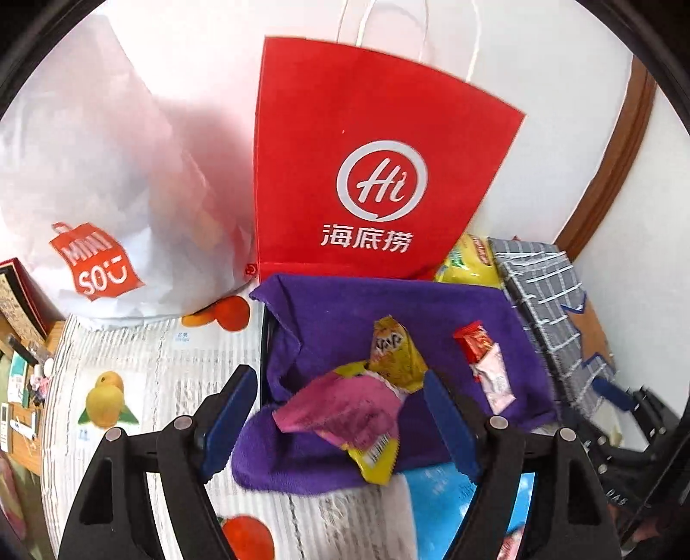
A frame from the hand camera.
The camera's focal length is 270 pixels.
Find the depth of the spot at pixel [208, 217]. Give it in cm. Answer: Around 22.2 cm.
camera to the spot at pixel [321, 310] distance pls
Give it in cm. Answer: I'd say 29.8 cm.
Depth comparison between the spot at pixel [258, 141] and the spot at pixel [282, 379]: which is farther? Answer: The spot at pixel [282, 379] is the more distant one.
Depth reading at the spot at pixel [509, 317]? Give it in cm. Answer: 31.8 cm from the camera.
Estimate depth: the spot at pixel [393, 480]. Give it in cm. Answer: 16.8 cm from the camera.
